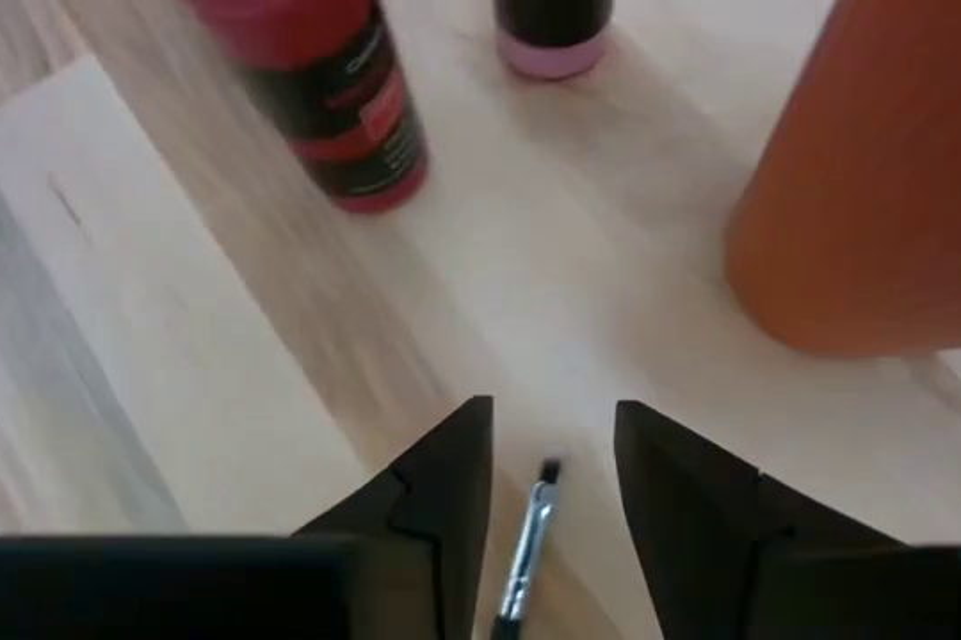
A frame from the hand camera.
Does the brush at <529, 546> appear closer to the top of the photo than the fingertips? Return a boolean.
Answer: False
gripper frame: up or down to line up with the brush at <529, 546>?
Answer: Down
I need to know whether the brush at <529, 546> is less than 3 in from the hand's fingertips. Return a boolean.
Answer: True
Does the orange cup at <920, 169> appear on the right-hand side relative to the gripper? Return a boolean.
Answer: True
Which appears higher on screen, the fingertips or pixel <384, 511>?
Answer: The fingertips
